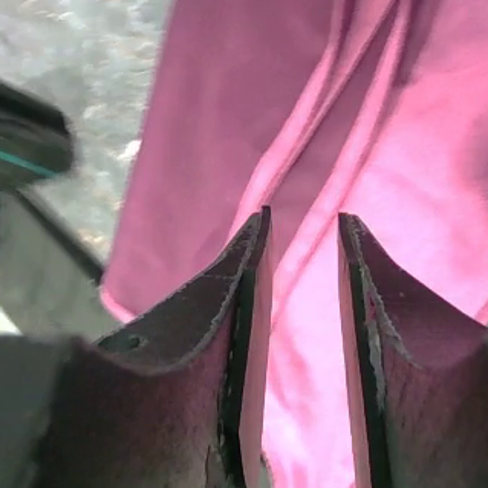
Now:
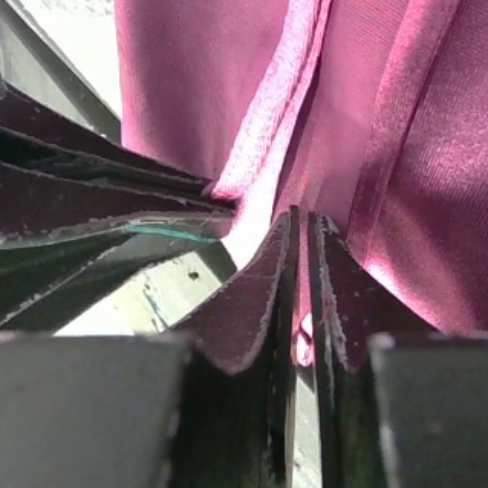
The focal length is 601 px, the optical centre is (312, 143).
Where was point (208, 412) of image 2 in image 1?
on the gripper
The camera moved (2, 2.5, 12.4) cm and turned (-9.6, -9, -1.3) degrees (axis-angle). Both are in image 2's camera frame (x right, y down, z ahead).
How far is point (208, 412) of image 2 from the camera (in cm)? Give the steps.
Same point in image 1: it moves with the camera, so can't triangulate
Estimated depth ≈ 4.5 cm
